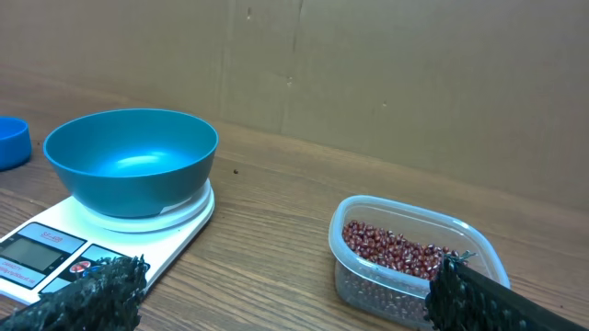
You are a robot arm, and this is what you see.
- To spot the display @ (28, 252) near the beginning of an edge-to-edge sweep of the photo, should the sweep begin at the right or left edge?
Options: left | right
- left
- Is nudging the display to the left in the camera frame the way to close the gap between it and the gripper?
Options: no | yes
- no
